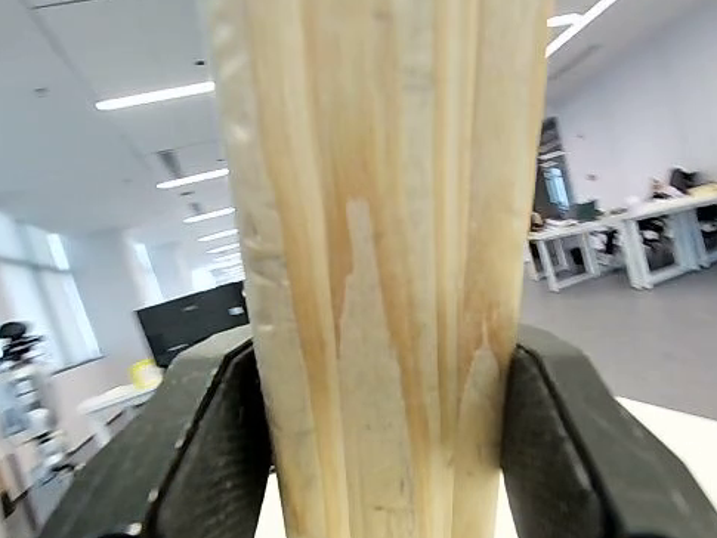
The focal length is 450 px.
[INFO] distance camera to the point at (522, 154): 66mm
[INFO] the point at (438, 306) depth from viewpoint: 66mm
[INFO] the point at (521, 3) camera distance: 61mm
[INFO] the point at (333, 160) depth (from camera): 63mm
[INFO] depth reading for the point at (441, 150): 63mm
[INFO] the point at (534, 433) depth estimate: 65mm
